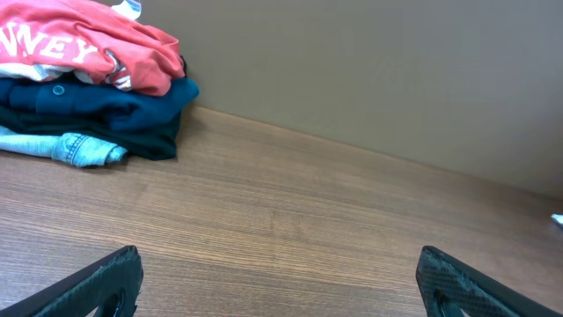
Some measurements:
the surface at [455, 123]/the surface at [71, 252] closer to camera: The surface at [71, 252].
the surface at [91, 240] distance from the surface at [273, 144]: 34.4 cm.
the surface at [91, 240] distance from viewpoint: 26.8 cm.
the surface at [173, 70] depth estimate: 42.1 cm.
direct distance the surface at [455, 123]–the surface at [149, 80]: 63.8 cm.
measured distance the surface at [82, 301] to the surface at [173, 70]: 40.6 cm.
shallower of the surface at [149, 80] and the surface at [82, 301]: The surface at [82, 301].
